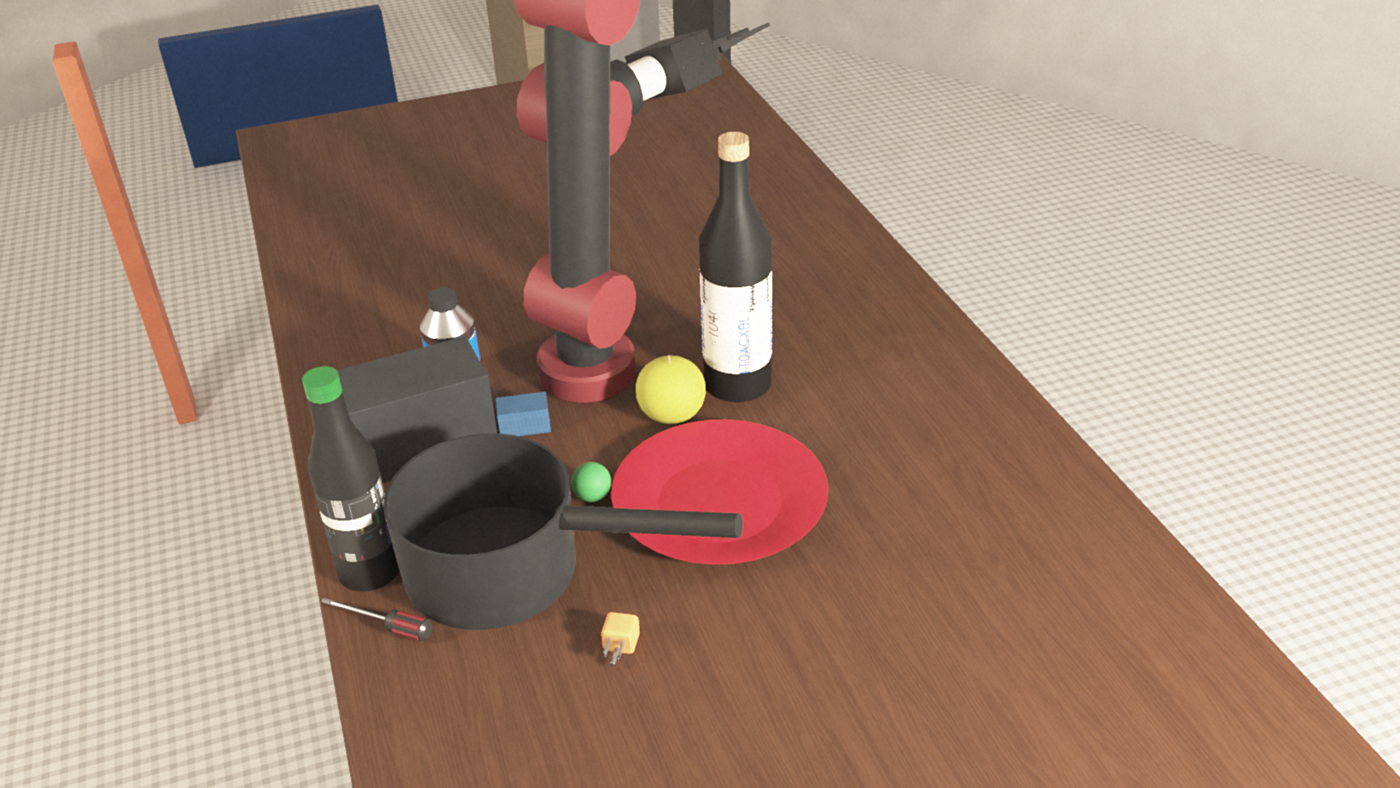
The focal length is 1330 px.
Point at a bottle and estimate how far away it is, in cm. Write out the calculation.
Location: (736, 283)
Endpoints: (700, 267), (771, 267)
Size in pixels = 771 - 700 = 71 px
Actual size ≈ 7.4 cm
Distance = focal length × actual size / size in pixels = 1330 × 7.4 / 71 = 138.6 cm
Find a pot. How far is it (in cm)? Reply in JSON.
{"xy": [498, 513], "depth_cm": 132.6}
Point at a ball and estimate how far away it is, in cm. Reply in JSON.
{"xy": [590, 481], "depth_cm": 131.6}
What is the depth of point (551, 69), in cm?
129.1
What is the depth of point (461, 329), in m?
1.44
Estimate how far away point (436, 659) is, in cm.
118.2
